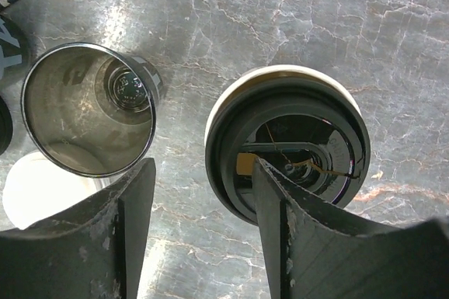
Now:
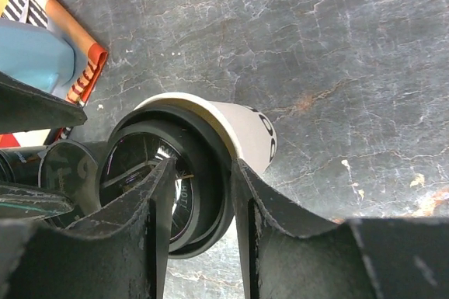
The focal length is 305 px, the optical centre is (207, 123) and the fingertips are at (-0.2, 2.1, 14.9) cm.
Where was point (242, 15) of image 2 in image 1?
out of view
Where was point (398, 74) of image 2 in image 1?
[408, 99]
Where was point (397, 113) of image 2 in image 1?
[392, 126]
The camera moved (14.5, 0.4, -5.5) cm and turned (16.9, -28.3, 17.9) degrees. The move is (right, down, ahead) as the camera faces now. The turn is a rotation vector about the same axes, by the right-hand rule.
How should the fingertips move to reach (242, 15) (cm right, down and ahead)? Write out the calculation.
In image 1: out of view, so can't triangulate
Depth ≈ 26.3 cm
Right of the camera = (x - centre x) · depth / focal length = (242 - 207) · 26.3 / 305 = 3.0 cm
Down from the camera = (y - centre y) · depth / focal length = (15 - 123) · 26.3 / 305 = -9.3 cm
Offset = (right, down, depth) - fingertips = (3.0, -9.3, 26.3) - (-0.2, 2.1, 14.9) = (3.2, -11.4, 11.4) cm
Between the fingers? no
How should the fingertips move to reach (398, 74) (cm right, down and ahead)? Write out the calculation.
In image 1: (408, 99)
Lens distortion: small
With the camera's turn undone = (408, 99) rotated by (-16.9, 28.3, -17.9) degrees = (739, 67)
Parallax in x = 739 - 398 = 341 px
Pixels from centre = 739 - 207 = 532 px
Depth = (focal length · move right - pixels from centre · move ahead) / parallax = (305 · 14.5 - 532 · (-5.5)) / 341 = (4422.5 - (-2926)) / 341 = 7348.5 / 341 = 21.5 cm
Right of the camera ≈ 13.6 cm
Down from the camera ≈ -3.5 cm
Offset = (right, down, depth) - fingertips = (13.6, -3.5, 21.5) - (-0.2, 2.1, 14.9) = (13.8, -5.6, 6.6) cm
Between the fingers? no
